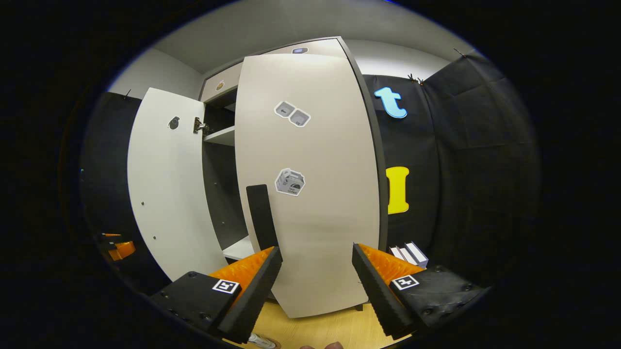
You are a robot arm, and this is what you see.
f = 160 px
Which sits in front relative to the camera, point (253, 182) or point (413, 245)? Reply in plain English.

Point (253, 182) is closest.

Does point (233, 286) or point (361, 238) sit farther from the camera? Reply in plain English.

Point (361, 238) is the farther one.

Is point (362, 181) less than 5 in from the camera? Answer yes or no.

no

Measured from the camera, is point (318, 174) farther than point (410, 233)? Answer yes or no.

no

